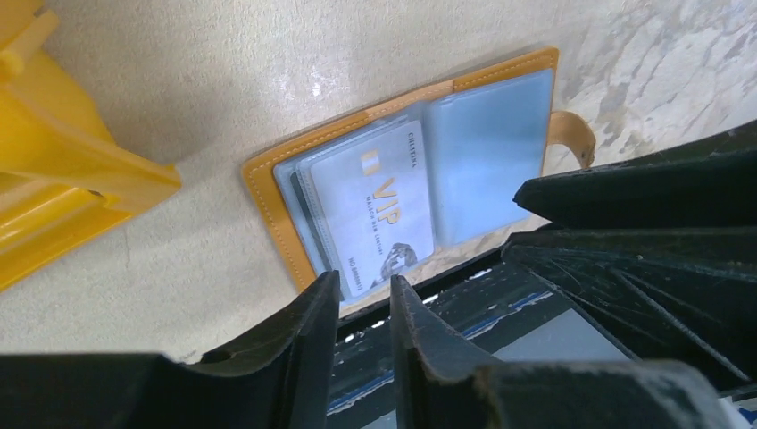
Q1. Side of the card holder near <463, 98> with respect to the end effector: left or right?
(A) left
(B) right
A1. B

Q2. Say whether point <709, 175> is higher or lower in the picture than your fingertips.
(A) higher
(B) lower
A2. A

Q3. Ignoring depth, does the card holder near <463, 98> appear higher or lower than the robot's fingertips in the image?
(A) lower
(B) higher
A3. B

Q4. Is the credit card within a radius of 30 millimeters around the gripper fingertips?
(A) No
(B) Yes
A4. A

